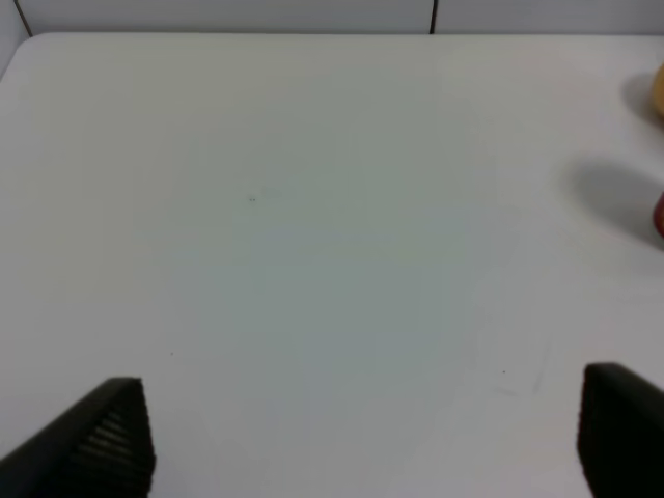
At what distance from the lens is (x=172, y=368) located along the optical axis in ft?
1.30

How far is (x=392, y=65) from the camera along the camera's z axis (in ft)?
2.06

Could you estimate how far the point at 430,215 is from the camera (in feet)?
1.59

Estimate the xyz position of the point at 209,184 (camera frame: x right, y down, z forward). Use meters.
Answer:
(-0.098, -0.050, 0.509)

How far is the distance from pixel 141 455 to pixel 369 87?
0.52 meters

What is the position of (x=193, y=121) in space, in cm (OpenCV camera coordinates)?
(-12.2, -11.0, 56.3)

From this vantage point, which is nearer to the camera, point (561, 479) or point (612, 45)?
point (561, 479)

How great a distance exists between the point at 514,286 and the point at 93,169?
0.34m

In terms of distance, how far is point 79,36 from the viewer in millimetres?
660

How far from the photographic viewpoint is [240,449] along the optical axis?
363 millimetres

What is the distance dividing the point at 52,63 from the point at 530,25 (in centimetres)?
48.5

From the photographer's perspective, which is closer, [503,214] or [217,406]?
[217,406]

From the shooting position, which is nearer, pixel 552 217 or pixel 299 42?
pixel 552 217

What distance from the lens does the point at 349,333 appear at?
1.359ft

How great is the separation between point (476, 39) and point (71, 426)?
0.64 metres

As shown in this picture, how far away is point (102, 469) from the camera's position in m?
0.11

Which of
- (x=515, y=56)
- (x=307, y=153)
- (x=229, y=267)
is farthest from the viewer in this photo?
(x=515, y=56)

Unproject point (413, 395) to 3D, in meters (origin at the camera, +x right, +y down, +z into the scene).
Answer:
(0.050, 0.092, 0.385)

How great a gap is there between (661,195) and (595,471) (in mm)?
430

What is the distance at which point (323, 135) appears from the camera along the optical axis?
1.814 ft

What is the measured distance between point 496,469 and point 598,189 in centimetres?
25.4

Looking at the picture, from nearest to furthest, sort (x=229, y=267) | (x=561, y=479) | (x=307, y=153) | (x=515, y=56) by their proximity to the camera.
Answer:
(x=561, y=479), (x=229, y=267), (x=307, y=153), (x=515, y=56)

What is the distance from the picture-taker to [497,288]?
438 mm
